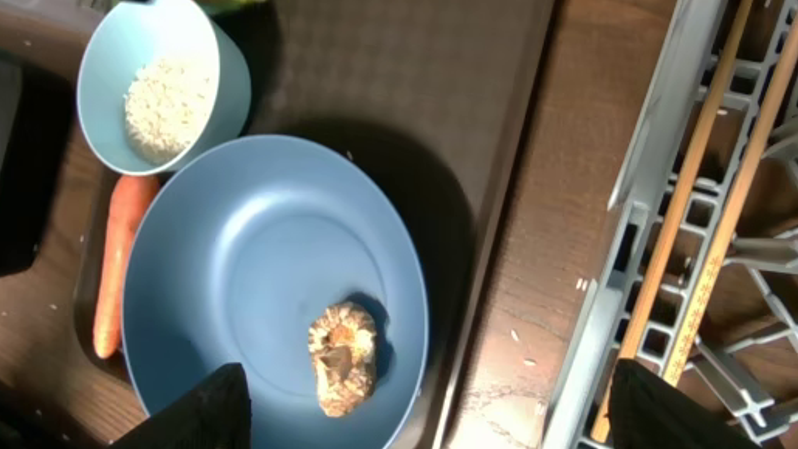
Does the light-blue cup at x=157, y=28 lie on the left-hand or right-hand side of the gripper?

Left for the light-blue cup at x=157, y=28.

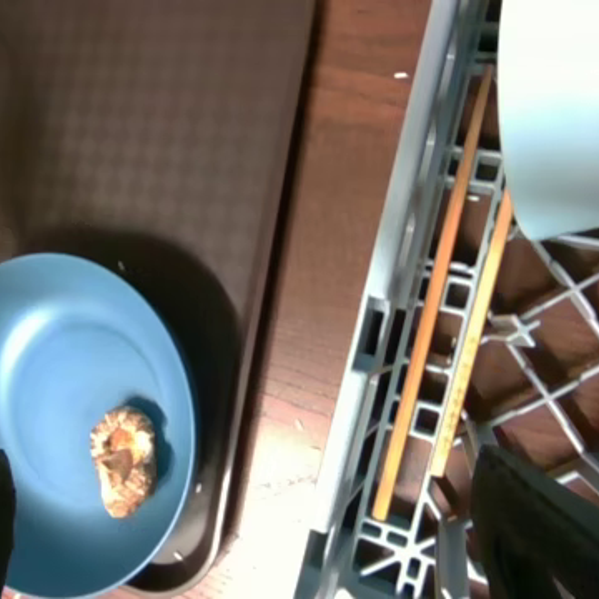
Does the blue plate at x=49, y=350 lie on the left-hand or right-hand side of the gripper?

Left for the blue plate at x=49, y=350.

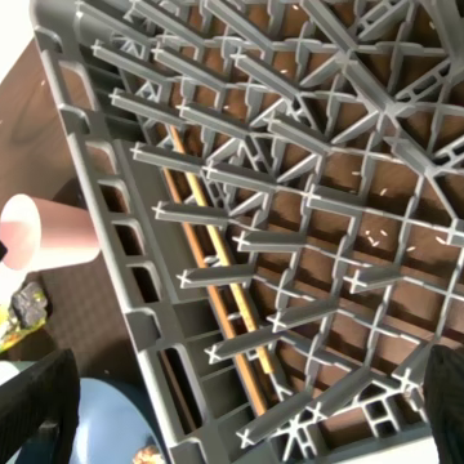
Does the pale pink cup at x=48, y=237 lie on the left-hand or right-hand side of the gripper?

Left for the pale pink cup at x=48, y=237.

